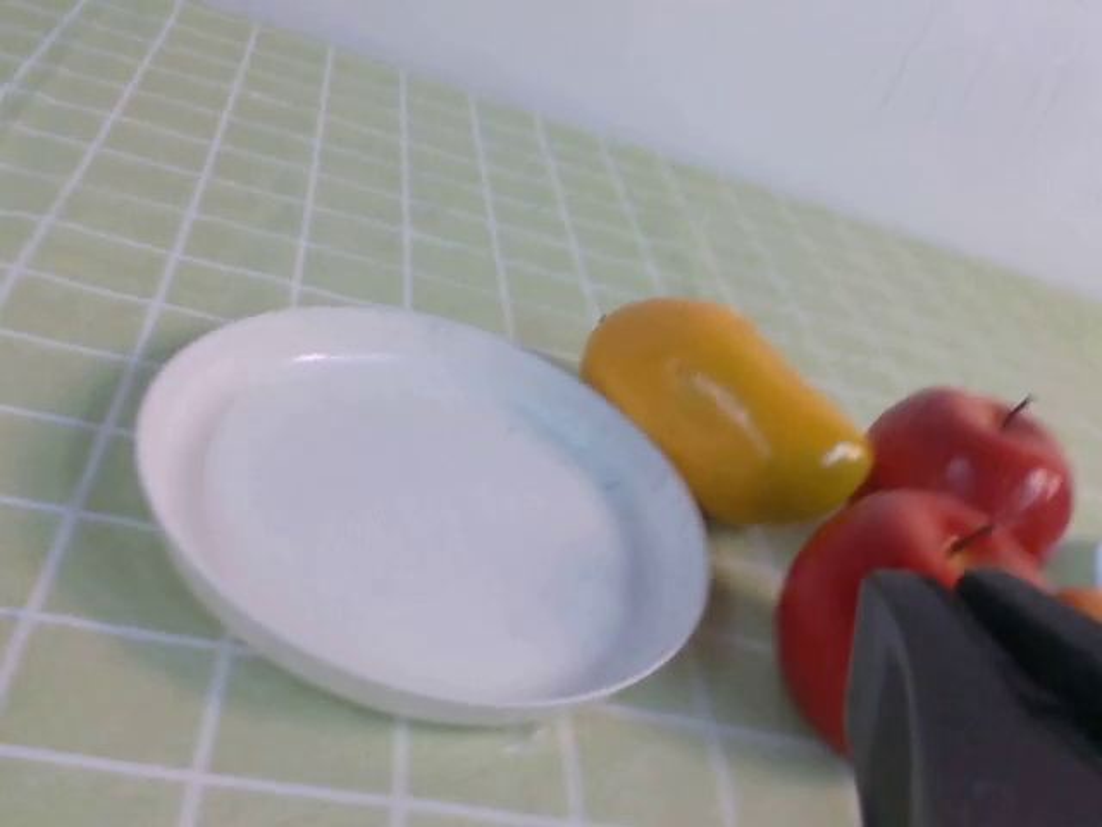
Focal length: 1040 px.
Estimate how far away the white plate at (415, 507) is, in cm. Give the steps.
Real size ≈ 17.6 cm
Edge pixels: (137, 430), (705, 605)
Apparent size = √((705 - 137)² + (605 - 430)²) = 594 px
Depth = focal length · real size / apparent size = 1040 · 17.6 / 594 = 30.8 cm
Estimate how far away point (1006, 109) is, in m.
0.748
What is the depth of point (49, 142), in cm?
45.4
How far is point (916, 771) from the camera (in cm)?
9.3
